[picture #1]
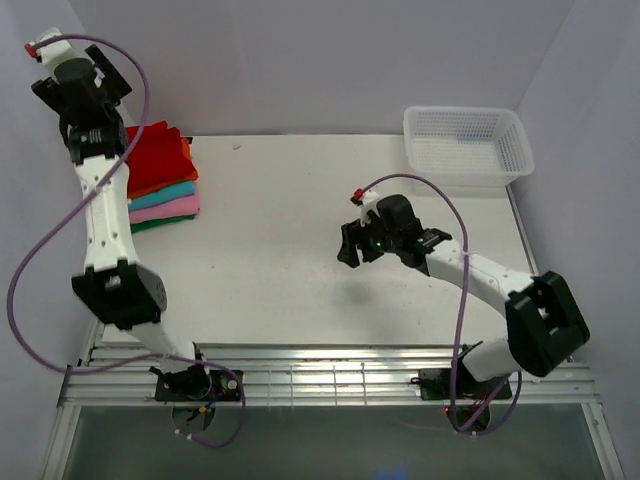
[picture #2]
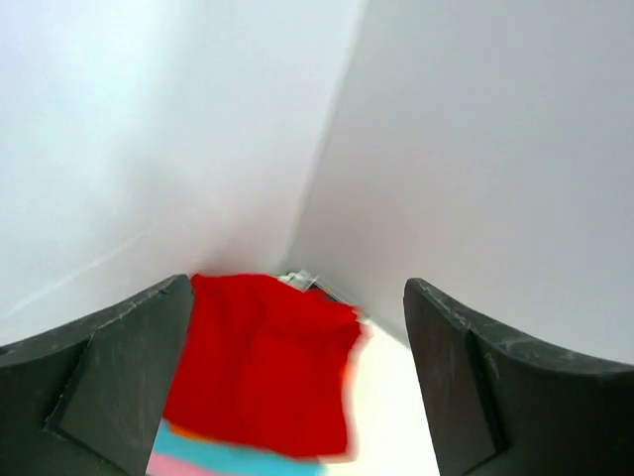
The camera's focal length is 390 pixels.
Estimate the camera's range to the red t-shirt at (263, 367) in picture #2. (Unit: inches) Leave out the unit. 17.2
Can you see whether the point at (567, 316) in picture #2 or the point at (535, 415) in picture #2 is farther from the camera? point at (567, 316) in picture #2
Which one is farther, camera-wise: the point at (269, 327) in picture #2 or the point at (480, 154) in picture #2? point at (269, 327) in picture #2
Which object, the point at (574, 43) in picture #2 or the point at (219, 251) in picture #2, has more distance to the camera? point at (219, 251) in picture #2
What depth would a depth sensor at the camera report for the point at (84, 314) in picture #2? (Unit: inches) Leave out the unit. 10.8
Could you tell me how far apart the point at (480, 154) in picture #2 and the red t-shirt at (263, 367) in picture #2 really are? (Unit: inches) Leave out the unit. 12.8
